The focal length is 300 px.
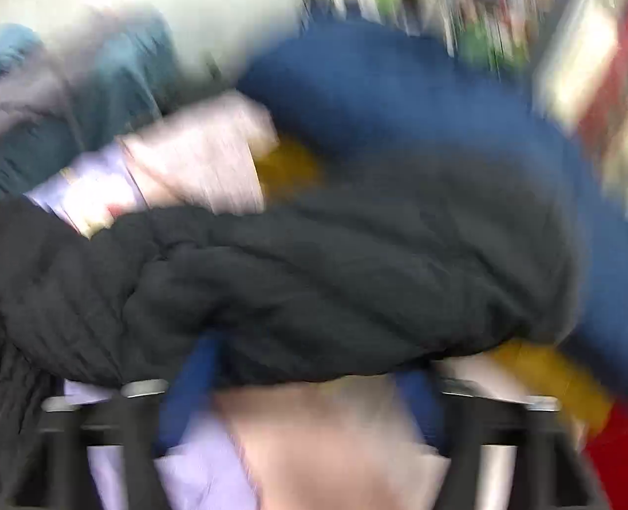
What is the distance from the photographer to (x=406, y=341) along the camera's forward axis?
0.081 m

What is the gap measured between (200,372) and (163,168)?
0.332 metres

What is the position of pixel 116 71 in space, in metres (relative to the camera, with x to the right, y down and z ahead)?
(-0.457, -0.431, 0.502)

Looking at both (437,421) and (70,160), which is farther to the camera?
(70,160)

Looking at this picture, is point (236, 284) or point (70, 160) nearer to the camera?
point (236, 284)

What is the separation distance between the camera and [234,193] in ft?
1.090

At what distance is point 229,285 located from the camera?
8.5 centimetres

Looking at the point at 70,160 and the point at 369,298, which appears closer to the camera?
the point at 369,298

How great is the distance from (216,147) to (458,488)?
393mm

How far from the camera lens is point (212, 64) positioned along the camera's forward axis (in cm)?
89.8

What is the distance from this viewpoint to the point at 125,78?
1.780 feet

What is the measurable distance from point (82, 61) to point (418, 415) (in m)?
0.784

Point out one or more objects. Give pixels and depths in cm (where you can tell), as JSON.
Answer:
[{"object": "blue garment", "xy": [400, 101]}, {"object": "black quilted sleeve", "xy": [301, 274], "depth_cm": 8.6}]

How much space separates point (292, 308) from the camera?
0.085 meters

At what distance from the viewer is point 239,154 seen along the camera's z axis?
34.8cm

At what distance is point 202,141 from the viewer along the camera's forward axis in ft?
1.181

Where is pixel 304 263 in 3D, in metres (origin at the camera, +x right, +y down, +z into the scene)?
(-0.003, 0.002, 0.085)

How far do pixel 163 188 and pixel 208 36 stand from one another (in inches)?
43.29
